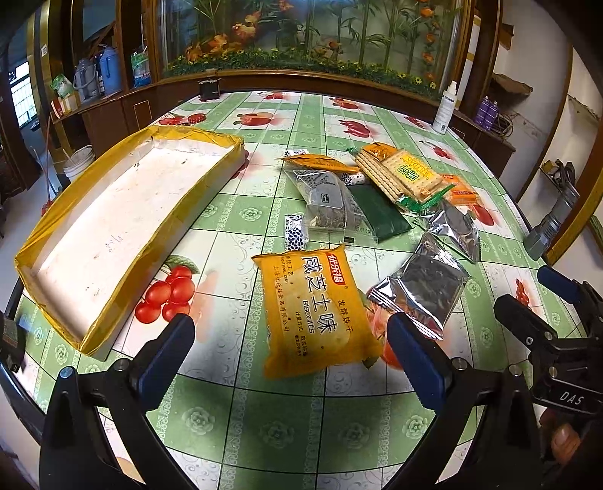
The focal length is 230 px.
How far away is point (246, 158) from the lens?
1.002 ft

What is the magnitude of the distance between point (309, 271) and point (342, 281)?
26 mm

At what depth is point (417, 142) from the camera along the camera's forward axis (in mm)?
414

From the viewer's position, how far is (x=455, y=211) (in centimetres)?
23.1

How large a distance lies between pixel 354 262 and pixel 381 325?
62mm

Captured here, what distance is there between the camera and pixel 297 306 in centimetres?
15.3

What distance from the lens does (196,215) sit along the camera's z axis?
21.8 cm

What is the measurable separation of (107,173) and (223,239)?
22.3 cm

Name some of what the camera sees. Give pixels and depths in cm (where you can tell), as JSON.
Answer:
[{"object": "green fruit-print cloth", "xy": [264, 415], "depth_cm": 12.1}, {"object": "long empty yellow-taped white tray", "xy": [113, 226], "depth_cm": 20.9}, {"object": "silver foil packet", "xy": [422, 287], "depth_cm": 16.3}, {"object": "yellow biscuit packet", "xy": [317, 309], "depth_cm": 15.2}, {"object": "clear bag", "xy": [328, 196]}, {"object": "small dark box", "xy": [209, 89], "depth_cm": 49.3}]

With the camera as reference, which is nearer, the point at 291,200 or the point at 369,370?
the point at 369,370

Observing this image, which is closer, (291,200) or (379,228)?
(379,228)

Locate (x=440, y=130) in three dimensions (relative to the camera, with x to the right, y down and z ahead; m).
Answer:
(0.433, -0.338, 0.503)

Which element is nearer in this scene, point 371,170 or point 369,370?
point 369,370

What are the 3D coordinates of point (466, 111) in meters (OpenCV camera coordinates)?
(1.186, -0.918, 1.020)

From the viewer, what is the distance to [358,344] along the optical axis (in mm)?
139

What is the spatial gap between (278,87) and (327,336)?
1.287 metres

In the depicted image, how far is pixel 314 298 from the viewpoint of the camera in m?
0.157

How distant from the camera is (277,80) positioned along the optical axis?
3.300ft
